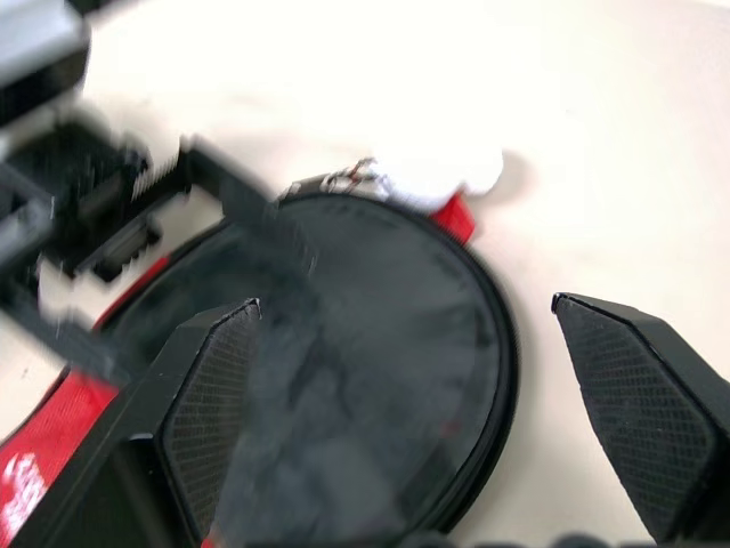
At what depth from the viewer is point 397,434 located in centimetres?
17.7

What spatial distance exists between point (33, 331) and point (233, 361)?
109 mm

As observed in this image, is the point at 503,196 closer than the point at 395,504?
No

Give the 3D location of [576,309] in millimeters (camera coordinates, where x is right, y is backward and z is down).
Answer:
(47, -96, 8)

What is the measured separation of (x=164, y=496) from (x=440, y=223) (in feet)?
0.634

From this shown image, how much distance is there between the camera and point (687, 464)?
0.205 feet

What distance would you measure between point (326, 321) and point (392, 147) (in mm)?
121

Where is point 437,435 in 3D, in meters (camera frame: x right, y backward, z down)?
(0.030, -0.172, 0.062)

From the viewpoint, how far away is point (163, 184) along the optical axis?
201 mm

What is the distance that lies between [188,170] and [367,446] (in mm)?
145

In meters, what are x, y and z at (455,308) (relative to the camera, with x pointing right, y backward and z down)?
(0.043, -0.203, 0.016)

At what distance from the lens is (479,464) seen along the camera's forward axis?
160mm

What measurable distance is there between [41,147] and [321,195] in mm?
124

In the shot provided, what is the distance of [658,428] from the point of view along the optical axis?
0.068m

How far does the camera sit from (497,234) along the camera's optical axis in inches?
9.14

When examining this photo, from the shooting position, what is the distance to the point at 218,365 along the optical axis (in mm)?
78

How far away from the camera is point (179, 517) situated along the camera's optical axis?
0.210 ft

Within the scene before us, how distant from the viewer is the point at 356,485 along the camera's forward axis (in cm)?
16.9

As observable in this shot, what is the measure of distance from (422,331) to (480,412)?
4.3cm

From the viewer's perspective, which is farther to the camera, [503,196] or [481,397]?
[503,196]
